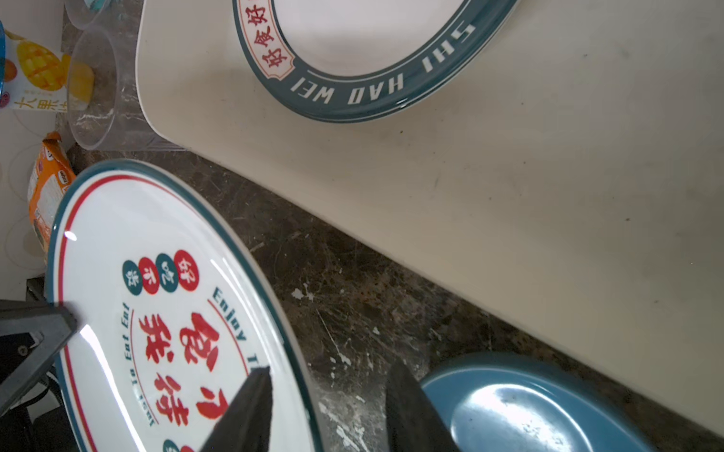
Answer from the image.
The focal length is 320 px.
Which is the far one, point (25, 153) or point (139, 193)?
Answer: Point (25, 153).
What depth would a depth sensor at the camera report for point (325, 126), in centimetres?
Answer: 22.1 cm.
If I drew a straight line from point (147, 174) to point (325, 126), how long would it be, in centimetres?
Answer: 12.9 cm.
